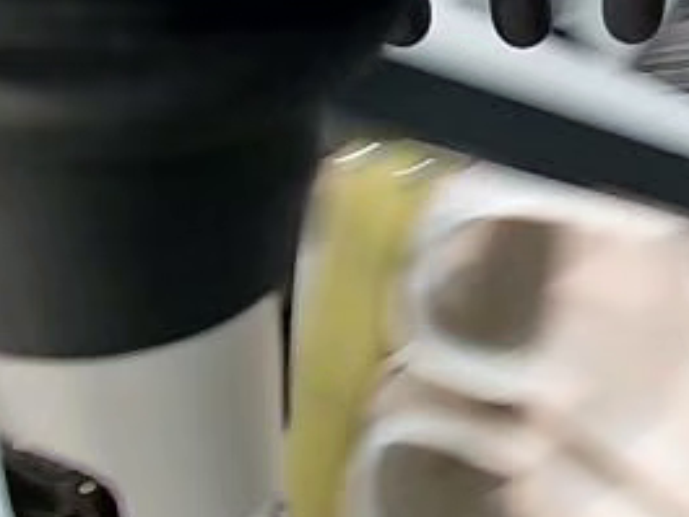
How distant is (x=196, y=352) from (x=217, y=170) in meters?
0.01

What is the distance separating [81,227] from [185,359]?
1.3cm

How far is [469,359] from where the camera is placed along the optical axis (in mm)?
284

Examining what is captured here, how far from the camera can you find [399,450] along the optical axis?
30.6cm

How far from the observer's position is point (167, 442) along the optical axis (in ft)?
0.22

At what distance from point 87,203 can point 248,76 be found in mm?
13

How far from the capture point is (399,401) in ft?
1.01

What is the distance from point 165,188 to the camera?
0.06 metres

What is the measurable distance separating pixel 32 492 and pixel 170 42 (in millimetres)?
39

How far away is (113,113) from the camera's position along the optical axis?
0.164 ft

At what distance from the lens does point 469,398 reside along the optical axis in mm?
288

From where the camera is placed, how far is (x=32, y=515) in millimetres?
72

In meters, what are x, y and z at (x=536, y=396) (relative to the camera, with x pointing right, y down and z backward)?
(0.064, 0.045, -0.266)

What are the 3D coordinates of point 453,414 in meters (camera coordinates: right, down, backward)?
(0.040, 0.055, -0.293)

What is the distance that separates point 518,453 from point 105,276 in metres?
0.24

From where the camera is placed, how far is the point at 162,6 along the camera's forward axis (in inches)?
1.95

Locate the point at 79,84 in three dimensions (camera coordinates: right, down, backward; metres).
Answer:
(-0.015, -0.010, -0.049)
